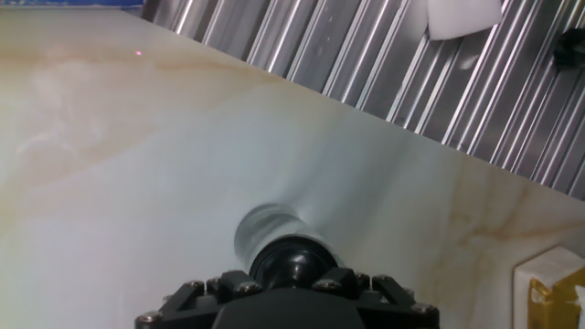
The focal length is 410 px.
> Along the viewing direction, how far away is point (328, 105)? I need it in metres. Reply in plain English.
In this image, the depth of point (328, 105) is roughly 0.386 m.
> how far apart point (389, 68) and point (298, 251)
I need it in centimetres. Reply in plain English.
The distance separating point (389, 68) and point (298, 251) is roughly 23.2 cm.
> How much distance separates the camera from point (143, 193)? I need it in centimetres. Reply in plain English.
Along the camera's viewing axis, point (143, 193) is 33.6 cm out.
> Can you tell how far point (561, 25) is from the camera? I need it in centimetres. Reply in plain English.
From the lens, point (561, 25) is about 48.9 cm away.
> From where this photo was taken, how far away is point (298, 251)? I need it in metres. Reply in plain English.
From the lens, point (298, 251) is about 0.251 m away.
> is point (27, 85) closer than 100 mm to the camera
No
